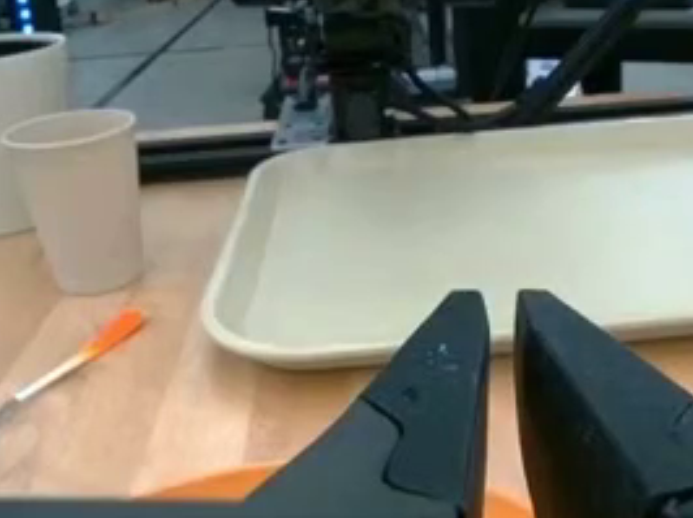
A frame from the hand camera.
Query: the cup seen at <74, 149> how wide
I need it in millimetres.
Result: 65 mm
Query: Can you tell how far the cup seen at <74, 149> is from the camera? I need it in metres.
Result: 0.505 m
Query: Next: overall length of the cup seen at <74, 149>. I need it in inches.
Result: 4.9 in
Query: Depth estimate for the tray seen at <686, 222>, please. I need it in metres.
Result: 0.581 m
